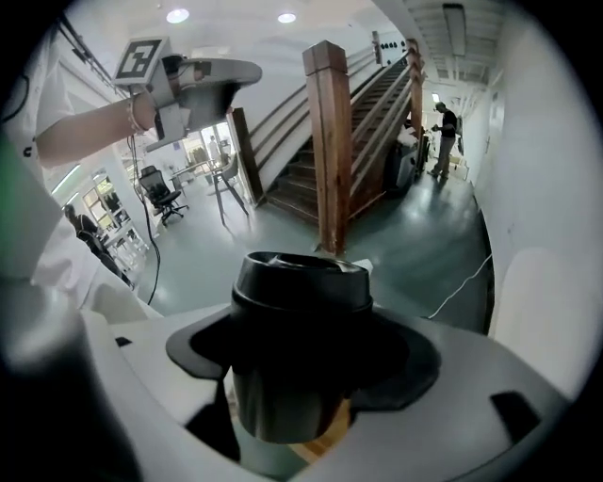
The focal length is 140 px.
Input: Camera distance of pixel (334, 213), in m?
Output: Relative to the camera, pixel (334, 213) sits at a depth of 0.885 m.
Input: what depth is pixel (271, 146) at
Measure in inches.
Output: The camera sees pixel (271, 146) at a depth of 72.0 in.
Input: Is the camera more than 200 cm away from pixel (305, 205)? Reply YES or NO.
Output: NO
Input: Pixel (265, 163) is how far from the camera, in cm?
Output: The camera sees pixel (265, 163) at a depth of 188.4 cm.
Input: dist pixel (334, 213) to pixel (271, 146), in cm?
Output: A string stretched from pixel (334, 213) to pixel (271, 146) would measure 161.1 cm.
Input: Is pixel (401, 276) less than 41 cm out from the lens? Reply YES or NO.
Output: NO
